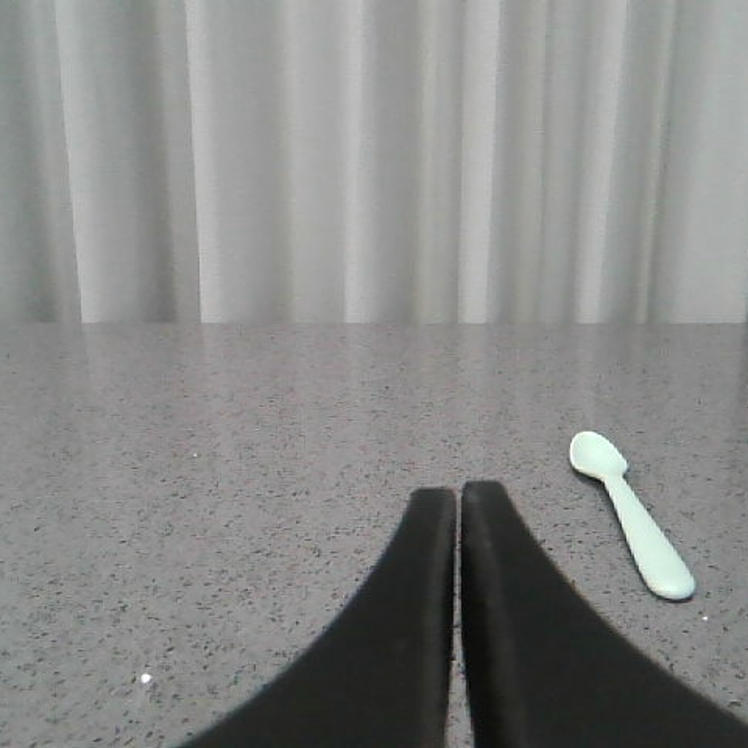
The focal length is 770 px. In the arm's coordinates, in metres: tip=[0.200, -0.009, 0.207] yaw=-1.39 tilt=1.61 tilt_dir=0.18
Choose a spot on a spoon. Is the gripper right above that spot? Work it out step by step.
Spoon: pixel (635, 518)
Spot straight below the gripper: below the picture
Offset right in the picture: about 0.102 m
Offset up in the picture: about 0.239 m
Picture right, in the arm's axes = (cos(yaw), sin(yaw)) = (cos(-1.39), sin(-1.39)) = (0.180, -0.984)
Picture up, in the arm's axes = (-sin(yaw), cos(yaw)) = (0.984, 0.180)
Move = offset right * picture right + offset up * picture up = 0.102 * (0.180, -0.984) + 0.239 * (0.984, 0.180) = (0.254, -0.057) m
Target = tip + move = (0.200, -0.009) + (0.254, -0.057) = (0.454, -0.066) m
Length of the move = sqrt(0.254^2 + (-0.057)^2) = 0.260 m
Lined up (within 0.02 m)? 0.260 >= 0.02, so no
